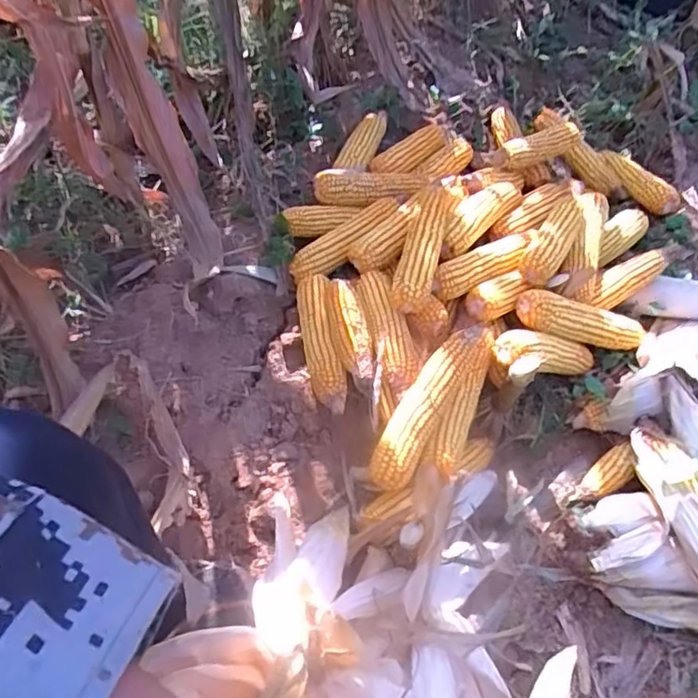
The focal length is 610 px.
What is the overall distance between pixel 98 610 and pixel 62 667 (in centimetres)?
2.2

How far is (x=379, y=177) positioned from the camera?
3.207ft

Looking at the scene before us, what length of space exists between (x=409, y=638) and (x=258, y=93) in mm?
927

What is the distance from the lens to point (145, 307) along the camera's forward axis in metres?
0.895

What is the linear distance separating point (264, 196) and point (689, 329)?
69.0 cm

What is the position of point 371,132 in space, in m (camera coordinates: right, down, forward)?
(0.038, -0.376, 1.059)

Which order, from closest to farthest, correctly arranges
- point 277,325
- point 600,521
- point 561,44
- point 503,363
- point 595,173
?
point 600,521
point 503,363
point 277,325
point 595,173
point 561,44

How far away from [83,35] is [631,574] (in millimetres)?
920

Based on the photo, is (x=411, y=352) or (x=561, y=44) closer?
(x=411, y=352)

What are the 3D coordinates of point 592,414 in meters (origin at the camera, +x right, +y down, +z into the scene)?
(0.336, 0.091, 0.843)

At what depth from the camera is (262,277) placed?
0.937 metres

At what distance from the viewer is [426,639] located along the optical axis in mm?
669

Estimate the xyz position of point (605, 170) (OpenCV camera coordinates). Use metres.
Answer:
(0.487, -0.340, 1.158)

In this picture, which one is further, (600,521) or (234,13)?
(234,13)

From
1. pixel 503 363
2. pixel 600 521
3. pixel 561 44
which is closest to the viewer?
pixel 600 521

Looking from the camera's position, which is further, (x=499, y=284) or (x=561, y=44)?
(x=561, y=44)

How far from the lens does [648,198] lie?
113.1 centimetres

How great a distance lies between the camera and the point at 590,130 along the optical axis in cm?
123.8

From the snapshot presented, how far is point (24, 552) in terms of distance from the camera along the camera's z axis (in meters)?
0.234

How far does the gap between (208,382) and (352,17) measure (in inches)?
36.45

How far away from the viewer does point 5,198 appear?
808 mm

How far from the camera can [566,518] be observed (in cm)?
80.9

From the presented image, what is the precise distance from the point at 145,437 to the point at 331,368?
256 millimetres
